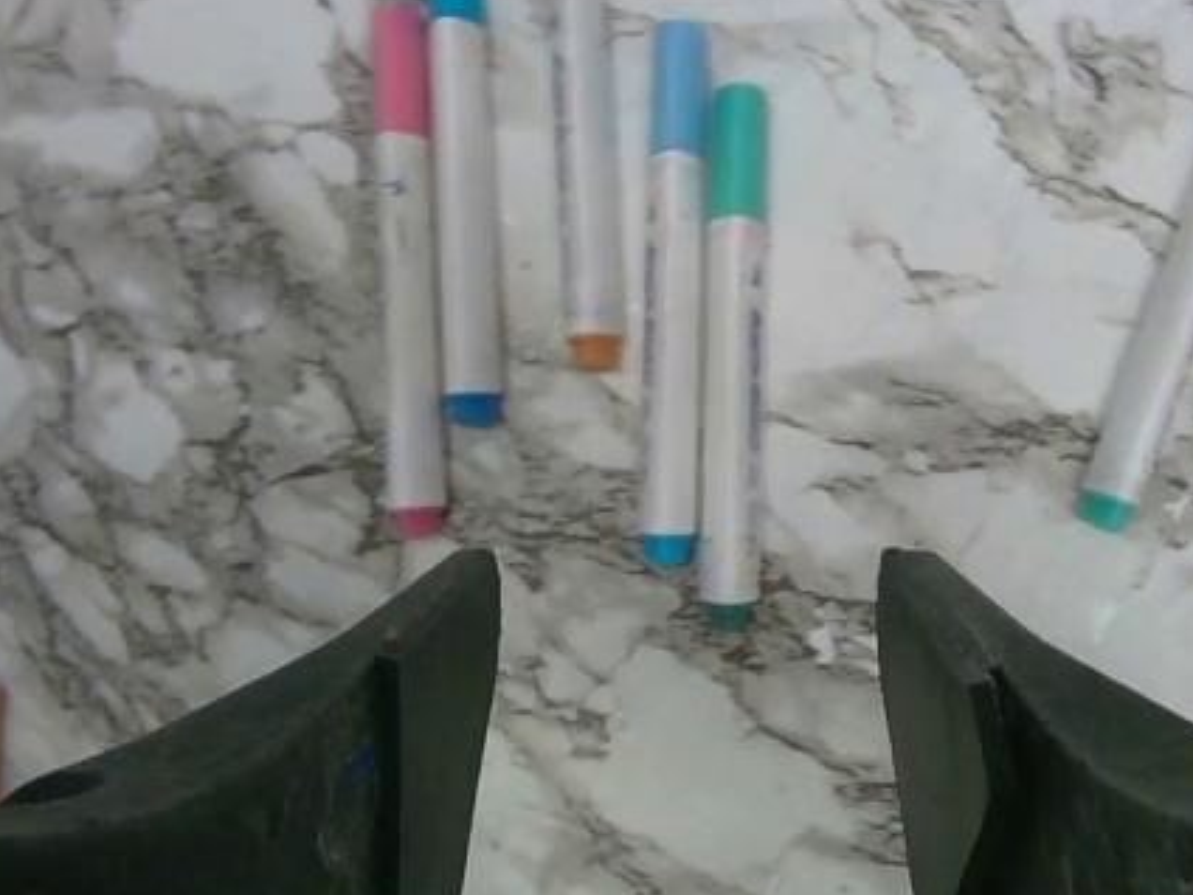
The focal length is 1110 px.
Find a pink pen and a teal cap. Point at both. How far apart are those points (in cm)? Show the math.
Pink pen: at (400, 40), depth ≈ 25.5 cm
Teal cap: at (738, 111), depth ≈ 24.9 cm
Difference in the image plane ≈ 8.0 cm
Depth difference = 25.5 − 24.9 = 0.6 cm
Straight-line distance = √(difference in the image plane² + depth difference²) = √(8.0² + 0.6²) = 8.0 cm
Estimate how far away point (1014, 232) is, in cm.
25.4
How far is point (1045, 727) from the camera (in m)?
0.086
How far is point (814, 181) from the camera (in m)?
0.257
